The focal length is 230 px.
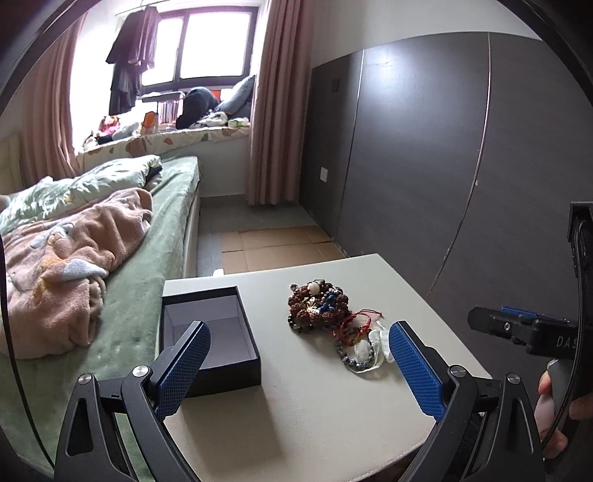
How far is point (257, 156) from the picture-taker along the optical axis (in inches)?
58.09

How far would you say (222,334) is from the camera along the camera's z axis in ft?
0.907

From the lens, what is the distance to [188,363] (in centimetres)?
8.1

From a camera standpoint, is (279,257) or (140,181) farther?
(279,257)

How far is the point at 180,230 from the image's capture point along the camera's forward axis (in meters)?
0.624

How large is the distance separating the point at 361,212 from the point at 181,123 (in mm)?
1543

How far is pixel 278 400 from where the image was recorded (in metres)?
0.214

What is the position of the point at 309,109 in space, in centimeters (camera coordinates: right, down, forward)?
(8.4, -110.8, 145.3)

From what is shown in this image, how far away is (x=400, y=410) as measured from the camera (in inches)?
7.96

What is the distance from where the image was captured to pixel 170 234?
510mm

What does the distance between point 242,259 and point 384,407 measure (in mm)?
1056

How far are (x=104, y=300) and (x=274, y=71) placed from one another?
1597 millimetres

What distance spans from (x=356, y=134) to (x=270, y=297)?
1018 mm

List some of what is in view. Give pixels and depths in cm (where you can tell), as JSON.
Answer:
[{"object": "dark wall panel", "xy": [445, 167], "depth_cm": 59.2}, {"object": "pink blanket", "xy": [67, 260]}, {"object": "open black box", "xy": [215, 334], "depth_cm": 27.6}, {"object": "brown bead bracelet", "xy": [319, 304]}, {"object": "bed", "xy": [148, 289], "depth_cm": 32.9}, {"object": "cream table", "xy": [315, 415], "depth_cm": 20.1}]

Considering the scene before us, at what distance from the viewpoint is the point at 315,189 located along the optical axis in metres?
1.561

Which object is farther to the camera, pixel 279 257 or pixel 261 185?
pixel 261 185

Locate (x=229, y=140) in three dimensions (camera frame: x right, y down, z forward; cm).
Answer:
(-50.9, -86.7, 147.8)

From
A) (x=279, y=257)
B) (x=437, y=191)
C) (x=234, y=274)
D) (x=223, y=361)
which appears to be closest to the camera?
(x=223, y=361)
